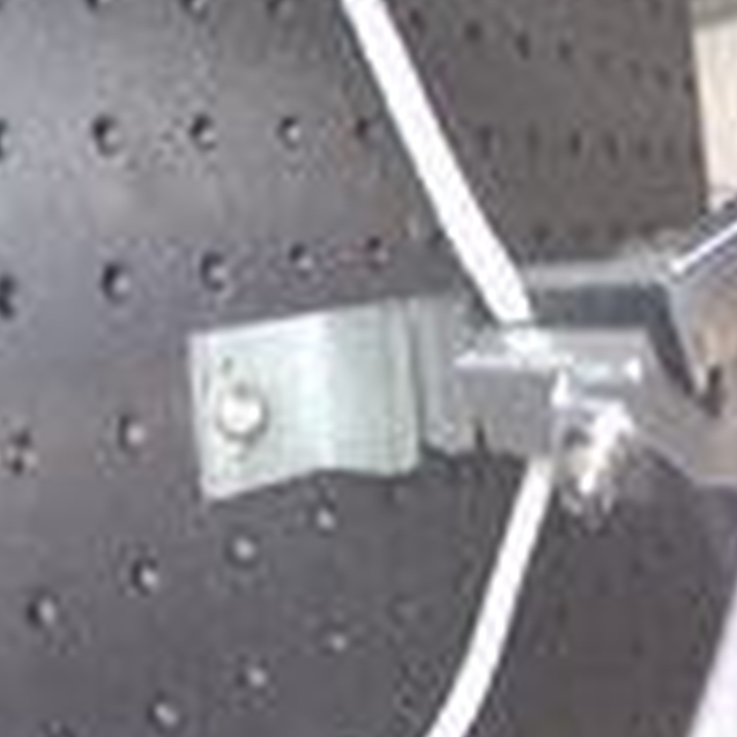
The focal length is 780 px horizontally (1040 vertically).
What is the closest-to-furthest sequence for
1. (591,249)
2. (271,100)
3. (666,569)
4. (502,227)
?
1. (271,100)
2. (502,227)
3. (591,249)
4. (666,569)

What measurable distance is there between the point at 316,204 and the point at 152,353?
52mm

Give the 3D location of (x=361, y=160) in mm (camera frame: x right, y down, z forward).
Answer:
(-2, -41, 201)

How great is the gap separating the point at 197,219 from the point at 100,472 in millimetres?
47

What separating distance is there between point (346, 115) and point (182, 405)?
72 millimetres

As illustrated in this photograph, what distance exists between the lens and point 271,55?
0.18 meters

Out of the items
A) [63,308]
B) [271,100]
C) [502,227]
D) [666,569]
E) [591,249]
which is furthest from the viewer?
[666,569]

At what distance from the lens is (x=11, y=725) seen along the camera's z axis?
0.14 metres

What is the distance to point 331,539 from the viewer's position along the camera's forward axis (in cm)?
19.5

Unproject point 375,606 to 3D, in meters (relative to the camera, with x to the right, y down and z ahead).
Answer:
(0.002, 0.047, 0.203)

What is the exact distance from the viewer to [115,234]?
15.8 centimetres

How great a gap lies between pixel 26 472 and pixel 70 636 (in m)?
0.03

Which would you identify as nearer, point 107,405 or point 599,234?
point 107,405

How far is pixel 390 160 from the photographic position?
0.21 meters

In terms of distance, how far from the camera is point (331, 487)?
0.639 feet

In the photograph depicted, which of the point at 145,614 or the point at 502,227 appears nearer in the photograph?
the point at 145,614

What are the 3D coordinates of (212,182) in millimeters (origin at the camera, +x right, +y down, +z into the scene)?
(-35, -32, 173)

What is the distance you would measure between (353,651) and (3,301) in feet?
0.36

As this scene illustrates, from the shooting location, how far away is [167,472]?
0.17 metres

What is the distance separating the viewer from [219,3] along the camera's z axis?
0.570 ft

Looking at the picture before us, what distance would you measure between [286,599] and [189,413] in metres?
0.04

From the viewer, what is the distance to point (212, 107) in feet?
0.57

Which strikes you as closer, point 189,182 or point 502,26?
point 189,182
